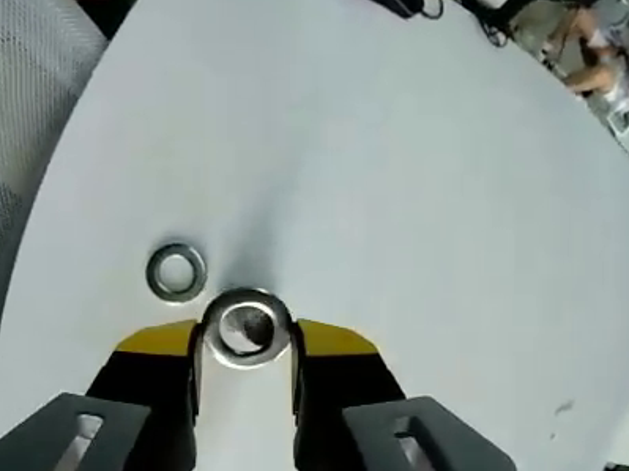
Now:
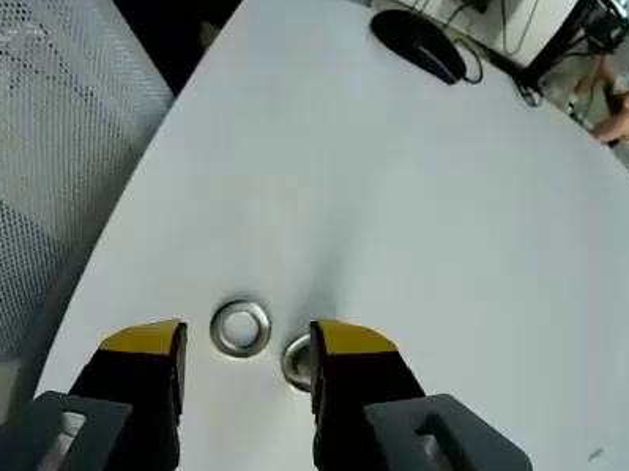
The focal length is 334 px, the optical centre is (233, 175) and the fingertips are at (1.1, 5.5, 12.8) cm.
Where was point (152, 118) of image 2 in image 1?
[85, 66]
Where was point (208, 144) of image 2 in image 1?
[141, 87]
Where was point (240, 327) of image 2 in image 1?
[176, 270]
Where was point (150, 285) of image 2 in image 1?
[87, 234]
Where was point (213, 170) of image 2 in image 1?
[146, 113]
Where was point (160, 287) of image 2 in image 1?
[96, 234]
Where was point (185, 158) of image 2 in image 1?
[117, 103]
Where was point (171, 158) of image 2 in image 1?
[105, 105]
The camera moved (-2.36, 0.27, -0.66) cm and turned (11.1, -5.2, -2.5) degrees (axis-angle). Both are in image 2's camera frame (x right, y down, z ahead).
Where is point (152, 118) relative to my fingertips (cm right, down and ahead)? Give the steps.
Same point in image 1: (85, 66)
Lens distortion: too large to triangulate
Depth by eye ≈ 26.0 cm
Right of the camera ≈ -6.5 cm
Down from the camera ≈ -4.5 cm
Offset = (right, down, depth) − fingertips = (-6.5, -4.5, 26.0) − (1.1, 5.5, 12.8) = (-7.6, -10.0, 13.2) cm
Between the fingers? no
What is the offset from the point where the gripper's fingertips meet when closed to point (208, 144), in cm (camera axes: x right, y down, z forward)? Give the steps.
Same point in image 1: (141, 87)
Lens distortion: too large to triangulate
Depth by eye ≈ 24.1 cm
Right of the camera = (x − centre x) × depth / focal length = (208 − 233) × 24.1 / 334 = -1.8 cm
Down from the camera = (y − centre y) × depth / focal length = (144 − 175) × 24.1 / 334 = -2.2 cm
Offset = (right, down, depth) − fingertips = (-1.8, -2.2, 24.1) − (1.1, 5.5, 12.8) = (-2.9, -7.7, 11.3) cm
Between the fingers? no
